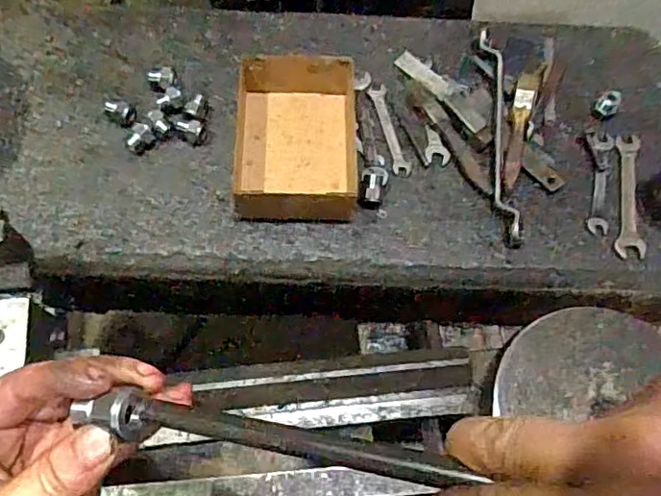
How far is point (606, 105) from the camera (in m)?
0.60
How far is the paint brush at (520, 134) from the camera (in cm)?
60.3
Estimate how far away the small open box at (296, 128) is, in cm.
57.8
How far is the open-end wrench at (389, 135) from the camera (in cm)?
60.9
